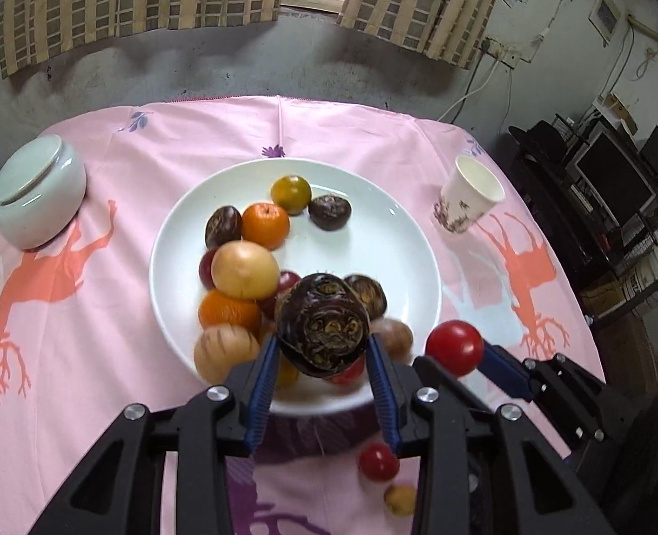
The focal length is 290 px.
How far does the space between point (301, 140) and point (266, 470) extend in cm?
37.5

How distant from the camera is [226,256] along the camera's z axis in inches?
6.68

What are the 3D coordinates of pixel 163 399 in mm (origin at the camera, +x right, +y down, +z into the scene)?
(-123, 99, 172)

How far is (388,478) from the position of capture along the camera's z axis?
0.166m

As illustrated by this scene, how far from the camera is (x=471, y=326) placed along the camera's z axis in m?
0.129

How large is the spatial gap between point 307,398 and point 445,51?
91.2cm

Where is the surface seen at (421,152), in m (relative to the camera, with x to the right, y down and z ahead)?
(0.149, -0.183, 0.414)

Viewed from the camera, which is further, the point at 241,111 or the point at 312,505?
the point at 241,111

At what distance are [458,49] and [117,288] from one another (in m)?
0.985

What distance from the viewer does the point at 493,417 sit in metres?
0.068

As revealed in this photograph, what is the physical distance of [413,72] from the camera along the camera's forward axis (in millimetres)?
803

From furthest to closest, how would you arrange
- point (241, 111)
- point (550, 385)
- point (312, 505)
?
point (241, 111) → point (312, 505) → point (550, 385)

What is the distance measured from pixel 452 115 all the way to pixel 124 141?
3.602 ft

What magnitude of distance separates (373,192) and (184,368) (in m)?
0.254

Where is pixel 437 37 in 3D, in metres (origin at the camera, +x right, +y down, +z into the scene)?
(0.296, -0.615, 0.543)

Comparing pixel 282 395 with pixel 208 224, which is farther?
pixel 208 224

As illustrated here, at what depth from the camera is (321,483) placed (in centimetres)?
16.8

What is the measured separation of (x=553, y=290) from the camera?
12.51 inches

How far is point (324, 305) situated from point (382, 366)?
0.034 meters

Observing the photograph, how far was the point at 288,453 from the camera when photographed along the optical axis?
0.176 metres

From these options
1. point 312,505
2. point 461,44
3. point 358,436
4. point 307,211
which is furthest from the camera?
point 461,44

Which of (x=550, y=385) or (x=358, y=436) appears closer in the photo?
(x=550, y=385)

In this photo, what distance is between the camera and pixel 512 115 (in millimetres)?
972
